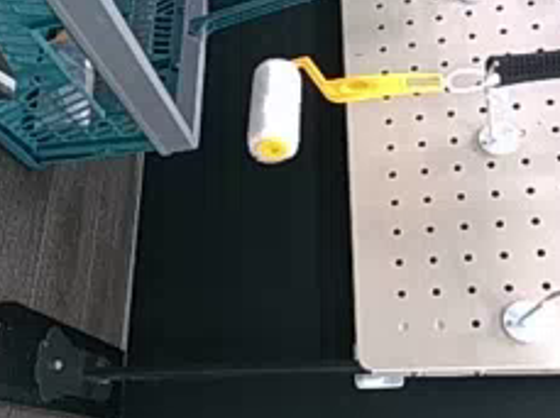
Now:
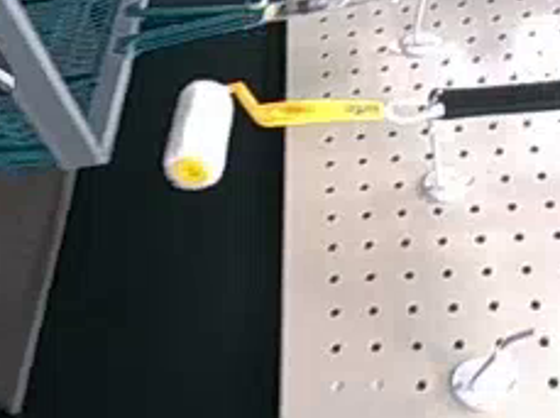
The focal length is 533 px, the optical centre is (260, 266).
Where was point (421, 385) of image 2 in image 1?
[476, 323]
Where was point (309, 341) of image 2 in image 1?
[377, 287]
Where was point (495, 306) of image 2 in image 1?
[542, 253]
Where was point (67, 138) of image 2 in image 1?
[167, 132]
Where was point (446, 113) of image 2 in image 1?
[501, 81]
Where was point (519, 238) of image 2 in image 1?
out of view
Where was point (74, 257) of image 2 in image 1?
[156, 213]
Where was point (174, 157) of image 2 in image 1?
[257, 137]
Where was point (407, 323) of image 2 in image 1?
[463, 270]
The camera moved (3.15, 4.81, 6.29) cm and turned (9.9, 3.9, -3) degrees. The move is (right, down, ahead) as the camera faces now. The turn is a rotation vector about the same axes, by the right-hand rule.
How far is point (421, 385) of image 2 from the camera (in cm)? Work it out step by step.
Match in image 1: (476, 323)
Lens distortion: small
With the camera's turn undone = (476, 323) rotated by (-9.9, -3.9, 3) degrees = (436, 427)
Disparity in y = 427 - 385 = 42 px
Pixels from centre = 427 - 266 = 161 px
Depth = (focal length * move down - pixels from centre * move ahead) / disparity = (533 * 4.81 - 161 * 6.29) / 42 = (2563.73 - 1012.69) / 42 = 1551.04 / 42 = 36.9 cm
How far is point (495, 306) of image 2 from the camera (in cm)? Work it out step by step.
Match in image 1: (542, 253)
Lens distortion: small
With the camera's turn undone = (542, 253) rotated by (-9.9, -3.9, 3) degrees = (498, 358)
Disparity in y = 358 - 306 = 52 px
Pixels from centre = 358 - 266 = 92 px
Depth = (focal length * move down - pixels from centre * move ahead) / disparity = (533 * 4.81 - 92 * 6.29) / 52 = (2563.73 - 578.68) / 52 = 1985.05 / 52 = 38.2 cm
